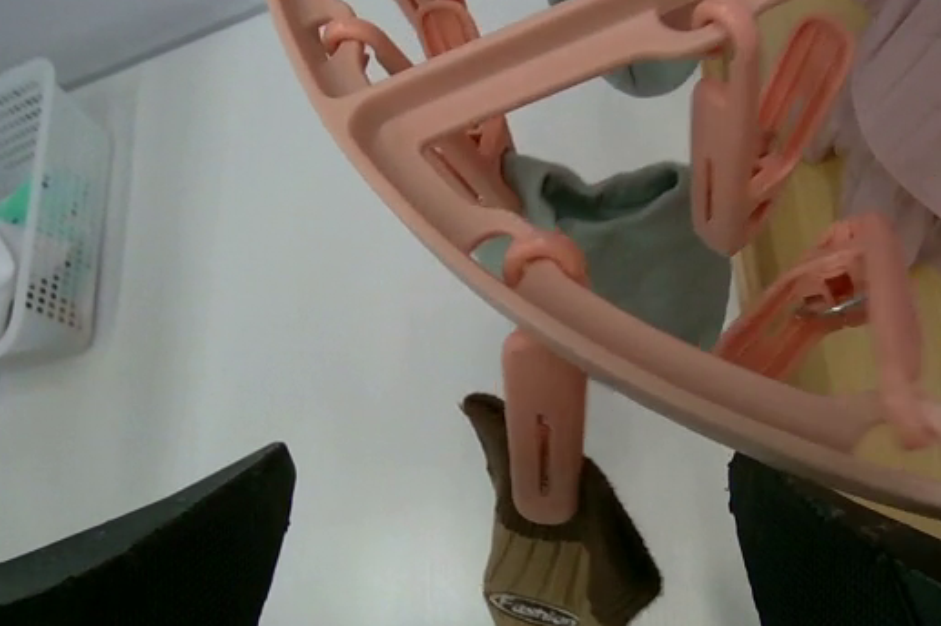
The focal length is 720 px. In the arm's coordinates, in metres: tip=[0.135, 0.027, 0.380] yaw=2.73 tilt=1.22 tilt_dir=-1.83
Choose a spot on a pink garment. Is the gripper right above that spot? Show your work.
Pink garment: pixel (940, 0)
Spot straight below the gripper: (726, 547)
Offset right in the image ≈ 0.146 m
Offset up in the image ≈ 0.253 m
Image right, in the arm's axes = (cos(yaw), sin(yaw)) = (cos(2.73), sin(2.73)) = (-0.916, 0.400)
Image up, in the arm's axes = (-sin(yaw), cos(yaw)) = (-0.400, -0.916)
Move = offset right × image right + offset up × image up = 0.146 × (-0.916, 0.400) + 0.253 × (-0.400, -0.916) = (-0.235, -0.173) m
Target = tip + move = (0.135, 0.027) + (-0.235, -0.173) = (-0.100, -0.146) m
Distance to move = √((-0.235)² + (-0.173)²) = 0.292 m
Lined up (within 0.02 m)? 0.292 ≥ 0.02, so no
